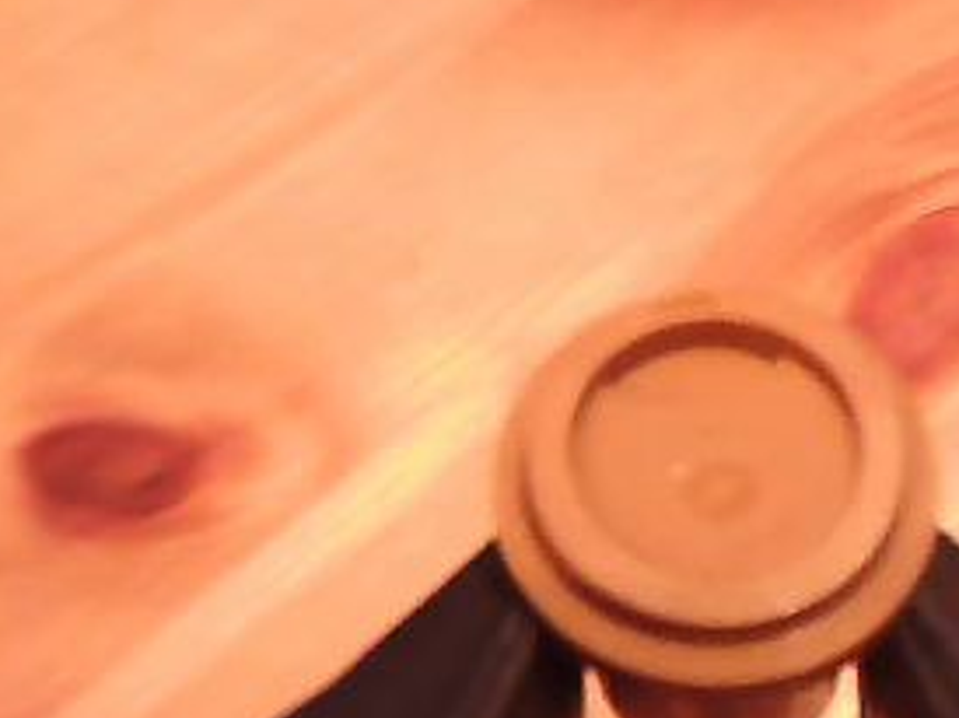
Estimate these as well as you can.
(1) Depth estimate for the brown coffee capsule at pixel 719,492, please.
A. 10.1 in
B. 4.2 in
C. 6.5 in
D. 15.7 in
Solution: B. 4.2 in
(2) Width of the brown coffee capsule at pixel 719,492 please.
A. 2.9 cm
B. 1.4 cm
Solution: A. 2.9 cm
